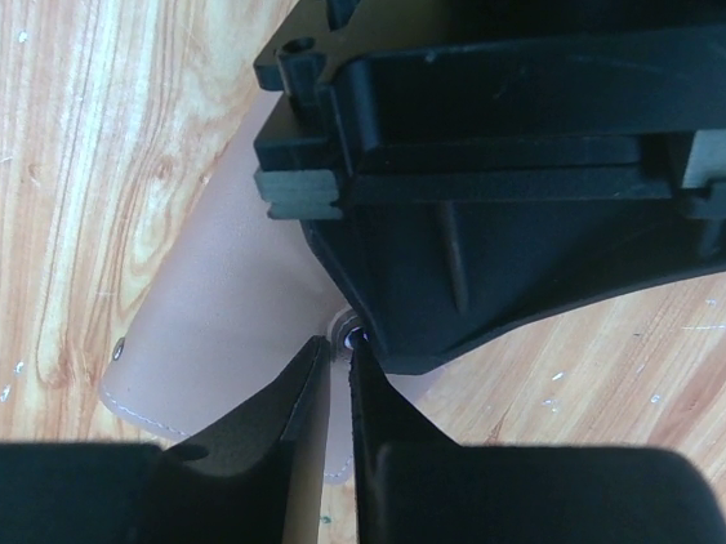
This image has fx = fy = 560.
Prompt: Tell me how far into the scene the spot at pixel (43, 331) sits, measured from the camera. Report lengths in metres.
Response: Somewhere near 0.157 m.

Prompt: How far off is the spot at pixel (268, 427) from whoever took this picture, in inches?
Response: 3.3 in from the camera.

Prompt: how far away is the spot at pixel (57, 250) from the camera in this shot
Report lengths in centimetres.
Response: It's 14.7 cm away.

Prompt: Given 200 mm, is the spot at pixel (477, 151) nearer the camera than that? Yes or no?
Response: Yes.

